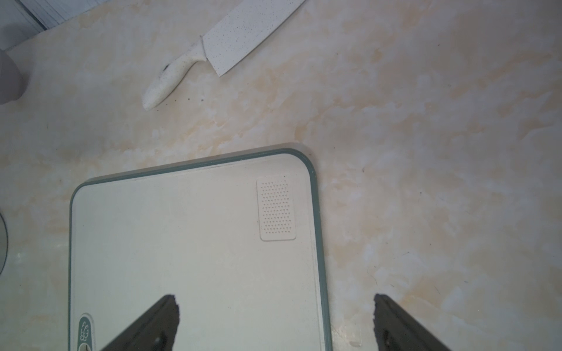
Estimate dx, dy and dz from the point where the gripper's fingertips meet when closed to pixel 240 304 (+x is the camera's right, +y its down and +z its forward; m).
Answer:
(-0.047, 0.088, 0.143)

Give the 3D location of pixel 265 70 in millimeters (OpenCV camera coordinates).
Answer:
(-17, -135, 257)

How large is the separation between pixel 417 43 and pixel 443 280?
0.753 ft

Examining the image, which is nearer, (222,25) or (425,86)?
(425,86)

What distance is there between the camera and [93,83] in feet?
1.124

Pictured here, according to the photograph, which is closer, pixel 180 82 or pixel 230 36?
pixel 230 36

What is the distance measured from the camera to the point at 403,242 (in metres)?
0.201

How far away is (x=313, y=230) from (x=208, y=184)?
0.479 ft

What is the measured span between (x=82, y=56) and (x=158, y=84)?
20.6 cm

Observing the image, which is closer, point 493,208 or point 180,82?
point 493,208

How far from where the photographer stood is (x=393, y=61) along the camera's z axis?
217 mm

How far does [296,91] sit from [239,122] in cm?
8.3

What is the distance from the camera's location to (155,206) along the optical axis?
11.14 inches

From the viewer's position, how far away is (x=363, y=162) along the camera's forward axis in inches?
8.54

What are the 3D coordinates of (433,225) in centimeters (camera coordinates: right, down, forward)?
(15.4, 4.1, 19.6)

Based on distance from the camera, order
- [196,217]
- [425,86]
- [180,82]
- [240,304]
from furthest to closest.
1. [180,82]
2. [196,217]
3. [240,304]
4. [425,86]

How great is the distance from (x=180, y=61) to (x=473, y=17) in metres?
0.351

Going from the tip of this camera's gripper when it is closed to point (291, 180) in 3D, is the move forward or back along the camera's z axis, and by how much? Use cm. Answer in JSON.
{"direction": "forward", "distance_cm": 13.7}

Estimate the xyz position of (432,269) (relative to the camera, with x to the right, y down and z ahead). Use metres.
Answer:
(0.152, 0.081, 0.193)

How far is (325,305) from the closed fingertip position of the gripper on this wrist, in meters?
0.148

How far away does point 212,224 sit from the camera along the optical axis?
10.10 inches

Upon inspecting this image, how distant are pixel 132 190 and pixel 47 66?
0.324m

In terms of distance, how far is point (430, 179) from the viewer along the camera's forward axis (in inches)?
7.83

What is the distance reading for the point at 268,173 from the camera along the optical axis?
241 mm

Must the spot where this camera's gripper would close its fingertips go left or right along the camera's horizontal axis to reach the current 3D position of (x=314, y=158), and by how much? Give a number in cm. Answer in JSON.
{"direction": "right", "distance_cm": 4.2}

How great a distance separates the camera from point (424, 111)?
205mm

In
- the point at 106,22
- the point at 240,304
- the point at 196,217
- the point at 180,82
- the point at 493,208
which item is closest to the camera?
the point at 493,208
